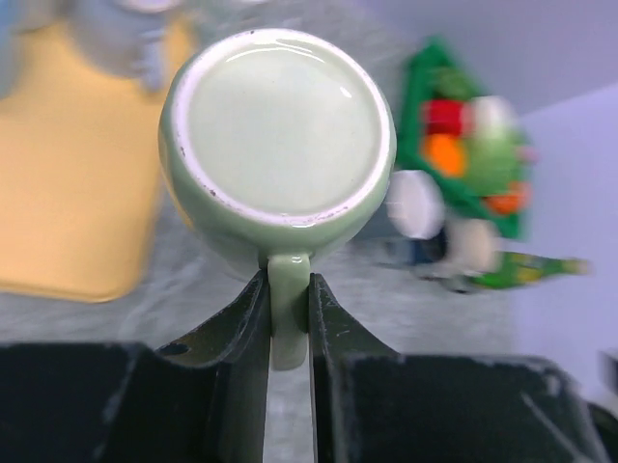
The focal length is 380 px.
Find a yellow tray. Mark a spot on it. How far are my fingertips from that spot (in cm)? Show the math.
Where the fingertips would meet: at (292, 278), depth ≈ 14.9 cm
Yellow tray: at (80, 159), depth ≈ 33.6 cm
Forward = object depth − fingertip depth = 33.6 − 14.9 = 18.7 cm
Right of the fingertips ≈ -19.8 cm
Down from the fingertips ≈ -8.4 cm
Straight-line distance = √(forward² + right² + down²) = √(18.7² + (-19.8)² + (-8.4)²) = 28.5 cm
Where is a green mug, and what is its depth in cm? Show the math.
Pixel: (277, 142)
Edges: (201, 237), (392, 123)
Size in the image = √((392 − 201)² + (237 − 123)²) = 222 px
Physical size ≈ 7.1 cm
Depth = focal length × physical size / size in the image = 380 × 7.1 / 222 = 12.2 cm
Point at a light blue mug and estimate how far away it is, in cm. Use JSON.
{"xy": [119, 34], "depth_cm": 31.6}
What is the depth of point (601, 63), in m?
0.707
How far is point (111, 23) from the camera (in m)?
0.308
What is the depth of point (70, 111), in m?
0.336
